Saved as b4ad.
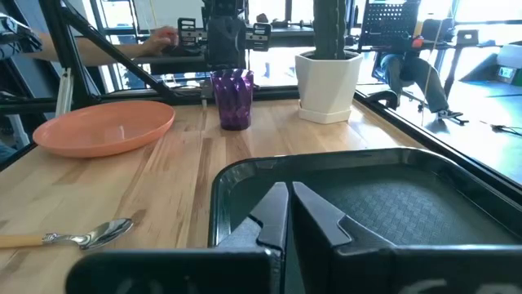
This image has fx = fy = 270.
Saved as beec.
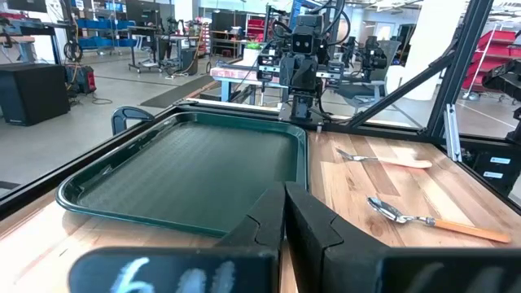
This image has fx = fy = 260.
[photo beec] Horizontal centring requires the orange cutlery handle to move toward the left.
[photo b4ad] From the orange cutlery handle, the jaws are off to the right as seen in the photo.
